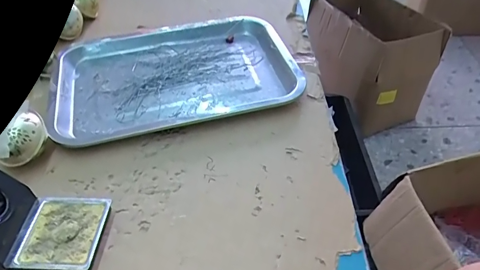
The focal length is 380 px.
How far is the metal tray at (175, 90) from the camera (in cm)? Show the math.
Endpoints: (46, 126), (303, 72)
True size ≈ 35.2 cm
Size in pixels = √((303 - 46)² + (126 - 72)²) = 263 px
Depth = focal length · true size / size in pixels = 380 · 35.2 / 263 = 50.9 cm
